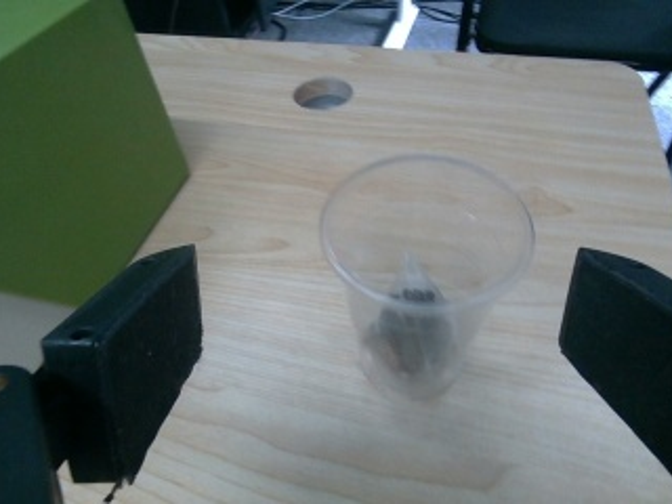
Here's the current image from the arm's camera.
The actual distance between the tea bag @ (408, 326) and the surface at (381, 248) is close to 43 mm.
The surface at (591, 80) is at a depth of 367 mm.
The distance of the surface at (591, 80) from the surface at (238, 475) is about 382 mm.
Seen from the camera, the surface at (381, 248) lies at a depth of 180 mm.
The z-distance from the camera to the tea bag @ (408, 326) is 145 mm.
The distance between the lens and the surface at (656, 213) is 272 mm.
